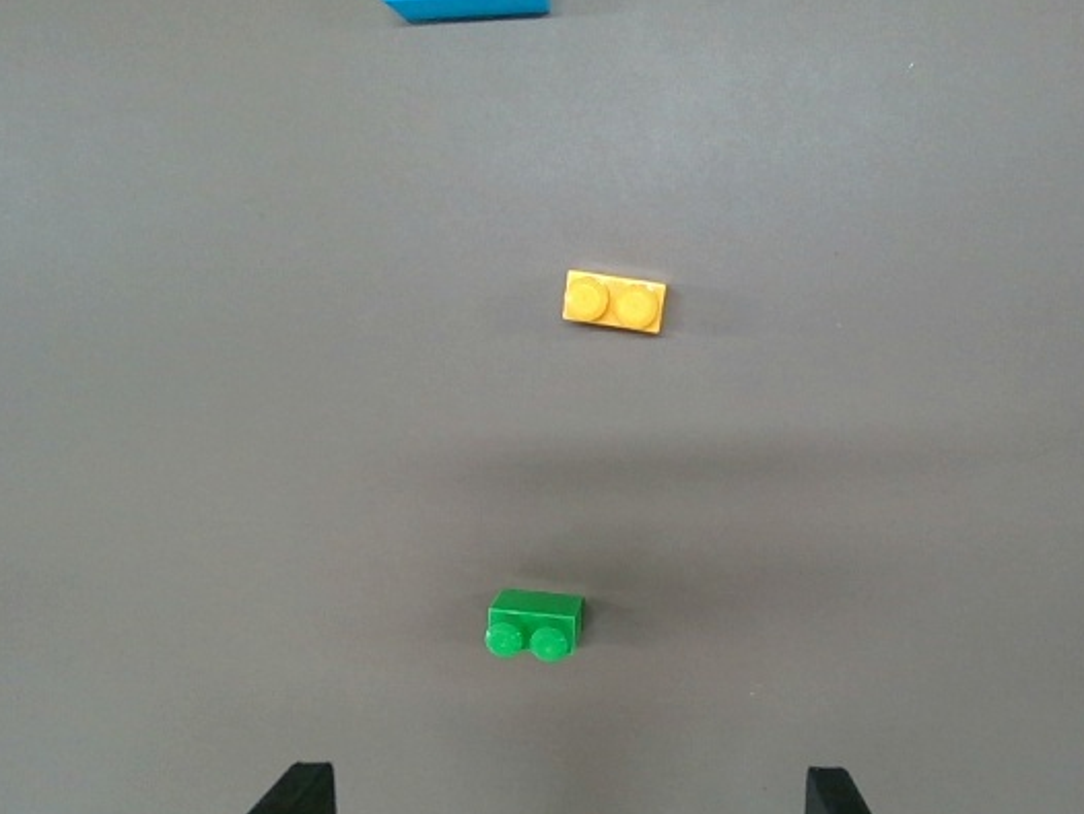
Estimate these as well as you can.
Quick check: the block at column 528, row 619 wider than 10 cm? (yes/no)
no
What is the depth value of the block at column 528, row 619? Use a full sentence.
The range from the camera to the block at column 528, row 619 is 56.4 cm.
